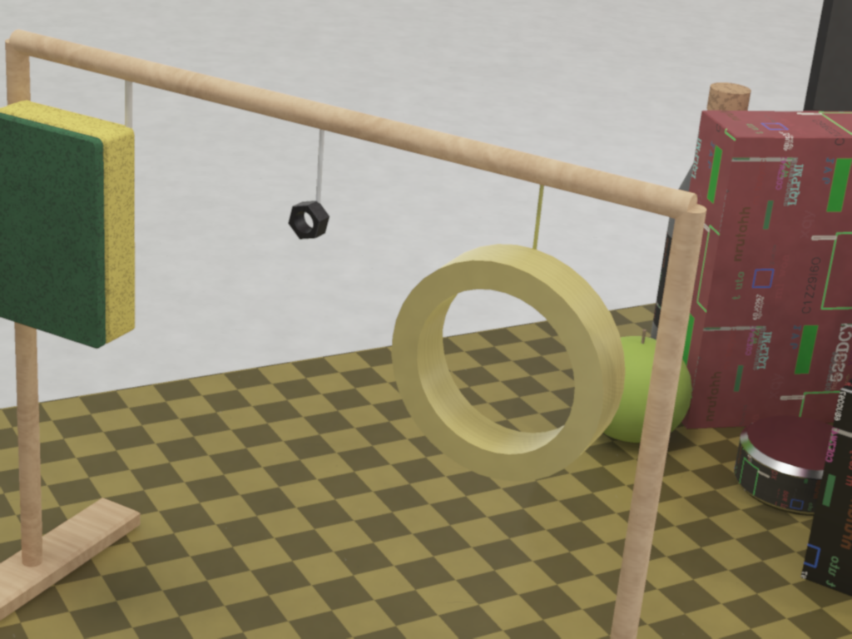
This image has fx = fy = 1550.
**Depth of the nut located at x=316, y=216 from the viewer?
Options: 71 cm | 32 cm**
71 cm

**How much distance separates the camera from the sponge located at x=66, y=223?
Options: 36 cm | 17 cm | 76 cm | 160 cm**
76 cm

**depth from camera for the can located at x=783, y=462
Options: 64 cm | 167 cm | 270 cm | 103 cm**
103 cm

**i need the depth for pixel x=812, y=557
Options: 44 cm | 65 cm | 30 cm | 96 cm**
96 cm

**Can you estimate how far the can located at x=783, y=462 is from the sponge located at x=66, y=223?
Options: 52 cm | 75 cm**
52 cm

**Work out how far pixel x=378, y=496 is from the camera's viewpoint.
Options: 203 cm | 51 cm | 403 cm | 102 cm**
102 cm

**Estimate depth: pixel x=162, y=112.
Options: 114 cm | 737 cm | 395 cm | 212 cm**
395 cm

